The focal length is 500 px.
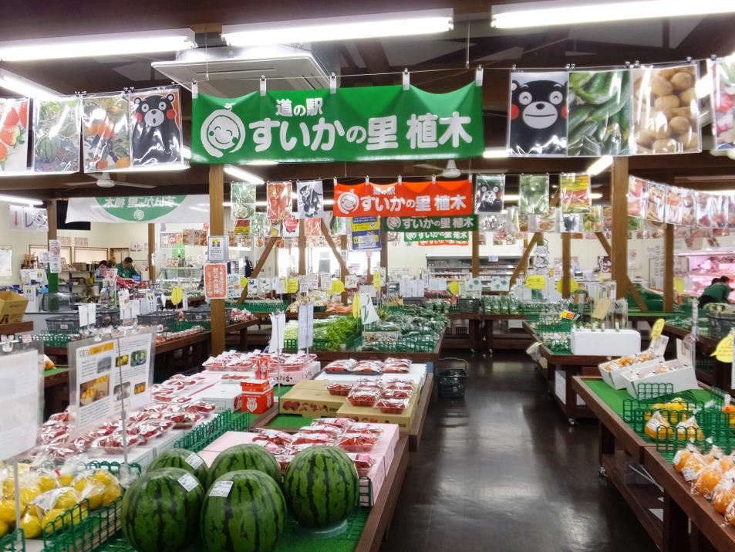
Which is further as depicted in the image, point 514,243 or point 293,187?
point 514,243

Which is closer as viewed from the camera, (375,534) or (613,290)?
(375,534)

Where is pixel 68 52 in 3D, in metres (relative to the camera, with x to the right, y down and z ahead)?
(-2.49, -1.86, 4.20)

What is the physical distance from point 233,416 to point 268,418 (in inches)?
8.9

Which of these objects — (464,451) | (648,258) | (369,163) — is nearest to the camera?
(464,451)

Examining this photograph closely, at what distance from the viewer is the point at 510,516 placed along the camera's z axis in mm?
3802

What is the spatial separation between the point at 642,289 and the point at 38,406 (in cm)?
1366

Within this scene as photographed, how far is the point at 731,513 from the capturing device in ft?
6.41

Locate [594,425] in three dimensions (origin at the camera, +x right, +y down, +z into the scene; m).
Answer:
(2.66, 1.76, 5.91)

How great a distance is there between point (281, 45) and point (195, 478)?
3.40 metres

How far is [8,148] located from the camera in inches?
208

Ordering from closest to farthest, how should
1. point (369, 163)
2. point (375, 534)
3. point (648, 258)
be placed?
point (375, 534)
point (369, 163)
point (648, 258)

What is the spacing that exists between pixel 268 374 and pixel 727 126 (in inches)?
169

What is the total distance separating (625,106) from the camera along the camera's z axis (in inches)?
176

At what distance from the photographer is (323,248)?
24269 millimetres

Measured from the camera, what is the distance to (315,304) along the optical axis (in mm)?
10925

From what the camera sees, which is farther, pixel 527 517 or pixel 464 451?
pixel 464 451

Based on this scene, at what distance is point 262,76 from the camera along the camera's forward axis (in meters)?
4.39

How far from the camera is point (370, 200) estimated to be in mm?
9349

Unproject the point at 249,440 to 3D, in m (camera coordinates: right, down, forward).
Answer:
(-0.61, 0.85, 2.62)

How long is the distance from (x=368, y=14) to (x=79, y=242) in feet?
59.4

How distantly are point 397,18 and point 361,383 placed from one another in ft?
8.68

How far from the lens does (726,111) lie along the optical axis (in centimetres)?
418
